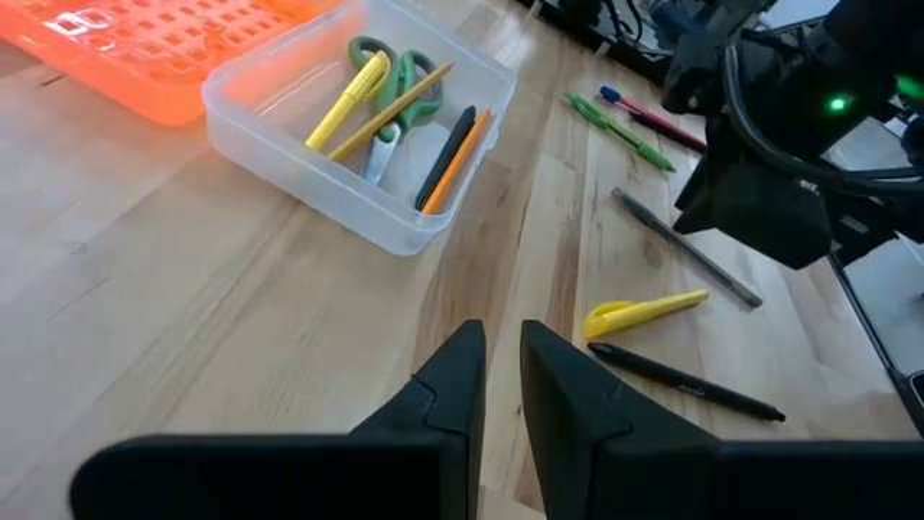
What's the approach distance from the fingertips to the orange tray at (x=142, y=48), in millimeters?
189 mm
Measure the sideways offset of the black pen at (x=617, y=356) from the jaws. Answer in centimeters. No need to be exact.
right: 8 cm
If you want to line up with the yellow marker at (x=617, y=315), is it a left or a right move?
right
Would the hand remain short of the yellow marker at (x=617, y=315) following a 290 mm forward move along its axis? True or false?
false
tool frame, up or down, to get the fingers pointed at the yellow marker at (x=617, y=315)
down
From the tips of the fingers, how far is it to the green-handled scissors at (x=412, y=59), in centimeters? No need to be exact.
31 cm
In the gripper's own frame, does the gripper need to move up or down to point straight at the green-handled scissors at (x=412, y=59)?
up
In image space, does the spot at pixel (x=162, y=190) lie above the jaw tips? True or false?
true
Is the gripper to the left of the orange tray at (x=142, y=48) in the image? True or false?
false
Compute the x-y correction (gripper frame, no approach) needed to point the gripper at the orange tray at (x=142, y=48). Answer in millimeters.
left: 192 mm, up: 81 mm
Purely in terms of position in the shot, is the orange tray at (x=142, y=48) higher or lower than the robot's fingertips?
higher
